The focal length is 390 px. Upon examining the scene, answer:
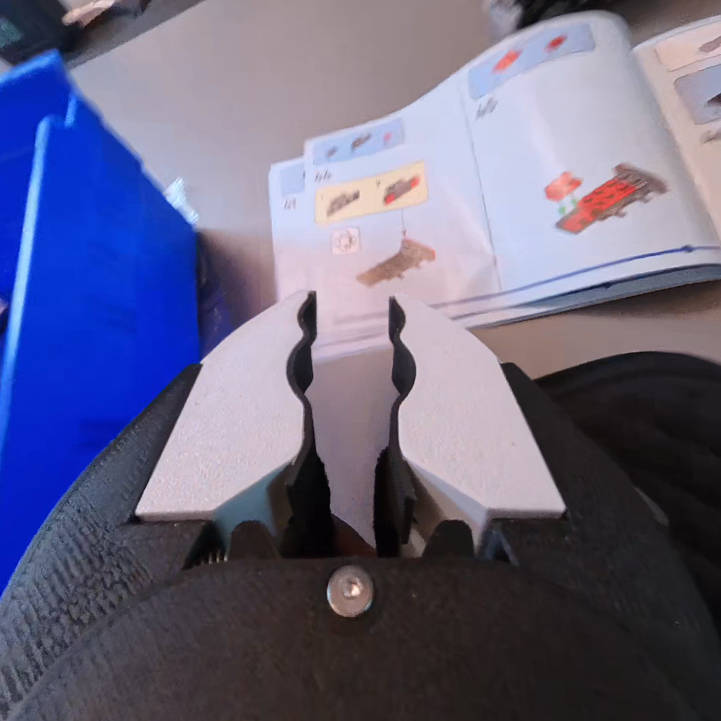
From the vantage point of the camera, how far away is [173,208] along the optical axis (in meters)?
0.211

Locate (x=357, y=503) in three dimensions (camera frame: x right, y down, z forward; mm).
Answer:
(-2, 62, 177)

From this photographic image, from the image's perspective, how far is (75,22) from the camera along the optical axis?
1.041ft

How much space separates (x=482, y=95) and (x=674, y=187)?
101 millimetres

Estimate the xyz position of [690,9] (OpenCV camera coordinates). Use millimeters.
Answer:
(166, -178, 182)

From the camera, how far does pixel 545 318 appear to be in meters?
0.172

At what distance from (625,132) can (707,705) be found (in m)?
0.191

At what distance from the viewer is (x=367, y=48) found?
9.14 inches

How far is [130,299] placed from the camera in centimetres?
16.0

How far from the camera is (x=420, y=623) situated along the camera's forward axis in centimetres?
5.0

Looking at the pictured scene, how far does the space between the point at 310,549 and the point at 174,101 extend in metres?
0.314

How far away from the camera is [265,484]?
0.069 m

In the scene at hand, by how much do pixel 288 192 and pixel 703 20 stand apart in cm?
22.8

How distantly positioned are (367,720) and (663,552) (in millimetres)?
48

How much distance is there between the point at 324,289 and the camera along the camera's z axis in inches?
8.03

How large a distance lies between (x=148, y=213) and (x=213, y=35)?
0.201m

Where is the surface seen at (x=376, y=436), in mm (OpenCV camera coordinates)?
(7, 33, 181)

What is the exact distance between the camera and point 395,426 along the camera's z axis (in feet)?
0.260
